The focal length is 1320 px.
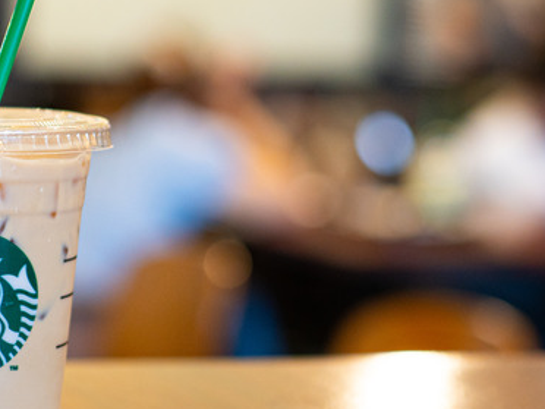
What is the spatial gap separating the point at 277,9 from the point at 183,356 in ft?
12.2

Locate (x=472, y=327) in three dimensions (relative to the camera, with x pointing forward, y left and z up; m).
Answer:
(2.20, -0.33, -0.20)

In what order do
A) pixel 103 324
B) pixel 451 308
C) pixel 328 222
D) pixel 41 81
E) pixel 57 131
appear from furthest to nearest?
1. pixel 41 81
2. pixel 328 222
3. pixel 103 324
4. pixel 451 308
5. pixel 57 131

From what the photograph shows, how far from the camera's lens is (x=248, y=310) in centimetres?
409

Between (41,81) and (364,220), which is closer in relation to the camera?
(364,220)

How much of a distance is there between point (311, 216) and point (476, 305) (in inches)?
63.3

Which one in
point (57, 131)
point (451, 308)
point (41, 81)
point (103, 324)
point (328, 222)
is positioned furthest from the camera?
point (41, 81)

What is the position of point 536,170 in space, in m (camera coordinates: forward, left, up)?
(4.99, -0.99, 0.13)

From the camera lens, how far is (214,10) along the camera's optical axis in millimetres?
6175

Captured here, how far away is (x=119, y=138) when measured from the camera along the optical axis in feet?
13.2

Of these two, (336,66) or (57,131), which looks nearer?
(57,131)

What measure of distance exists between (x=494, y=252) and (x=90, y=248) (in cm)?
114

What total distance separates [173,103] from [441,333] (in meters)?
2.01

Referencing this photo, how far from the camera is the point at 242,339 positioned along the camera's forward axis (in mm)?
4017

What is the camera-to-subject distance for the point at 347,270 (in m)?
3.46

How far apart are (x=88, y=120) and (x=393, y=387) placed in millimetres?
317

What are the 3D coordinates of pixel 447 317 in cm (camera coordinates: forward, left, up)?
(225, -30, -19)

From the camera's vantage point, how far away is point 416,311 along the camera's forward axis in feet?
7.71

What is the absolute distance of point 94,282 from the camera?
12.4ft

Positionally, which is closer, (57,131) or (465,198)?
(57,131)

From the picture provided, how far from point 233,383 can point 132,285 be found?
6.25 ft

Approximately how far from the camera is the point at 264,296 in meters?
4.03

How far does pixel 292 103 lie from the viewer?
20.4ft
